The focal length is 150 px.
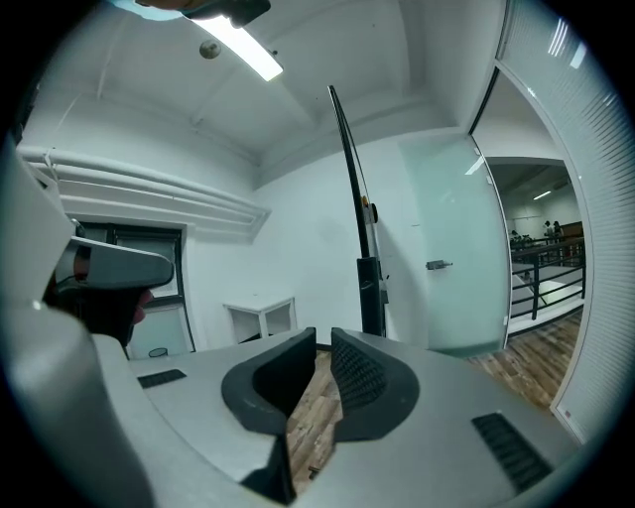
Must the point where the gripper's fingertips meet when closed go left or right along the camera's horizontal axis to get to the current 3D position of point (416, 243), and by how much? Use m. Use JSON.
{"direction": "right", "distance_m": 1.006}

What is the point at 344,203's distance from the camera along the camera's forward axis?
5.668ft

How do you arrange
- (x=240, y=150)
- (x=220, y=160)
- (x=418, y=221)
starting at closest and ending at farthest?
1. (x=418, y=221)
2. (x=220, y=160)
3. (x=240, y=150)

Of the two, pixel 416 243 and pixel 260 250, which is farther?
pixel 260 250

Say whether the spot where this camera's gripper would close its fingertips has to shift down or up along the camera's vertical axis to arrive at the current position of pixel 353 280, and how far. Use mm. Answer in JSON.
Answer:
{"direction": "down", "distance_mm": 250}

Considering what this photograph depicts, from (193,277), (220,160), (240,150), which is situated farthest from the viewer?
(240,150)

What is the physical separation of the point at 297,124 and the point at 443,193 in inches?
95.69

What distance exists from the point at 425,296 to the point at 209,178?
122.97 inches

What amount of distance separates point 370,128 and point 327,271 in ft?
6.52

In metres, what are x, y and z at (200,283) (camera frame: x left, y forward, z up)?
(1.538, 1.647, -0.386)

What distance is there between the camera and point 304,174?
2.01 metres

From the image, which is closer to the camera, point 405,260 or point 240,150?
point 405,260

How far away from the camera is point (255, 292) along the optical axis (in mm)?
2411

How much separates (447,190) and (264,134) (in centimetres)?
283.4

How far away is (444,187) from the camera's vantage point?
1.21 metres

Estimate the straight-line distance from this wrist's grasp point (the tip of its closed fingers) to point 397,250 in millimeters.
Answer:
1601

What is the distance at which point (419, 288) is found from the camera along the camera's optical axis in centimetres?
136.0

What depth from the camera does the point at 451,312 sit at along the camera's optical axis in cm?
117.2

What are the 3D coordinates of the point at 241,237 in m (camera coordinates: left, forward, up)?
(1.277, 2.315, 0.267)

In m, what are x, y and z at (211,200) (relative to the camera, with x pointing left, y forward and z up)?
(1.325, 1.574, 0.656)

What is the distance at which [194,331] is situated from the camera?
4.890 feet

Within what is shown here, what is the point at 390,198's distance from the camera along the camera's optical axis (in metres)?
1.50

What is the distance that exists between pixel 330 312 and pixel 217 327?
1.59 m

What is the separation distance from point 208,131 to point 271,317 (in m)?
3.15

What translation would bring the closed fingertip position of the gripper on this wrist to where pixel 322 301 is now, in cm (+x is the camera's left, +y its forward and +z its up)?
(-6.0, 174.5, -54.9)

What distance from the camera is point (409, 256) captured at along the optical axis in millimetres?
1413

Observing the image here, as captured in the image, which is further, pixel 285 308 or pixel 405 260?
pixel 285 308
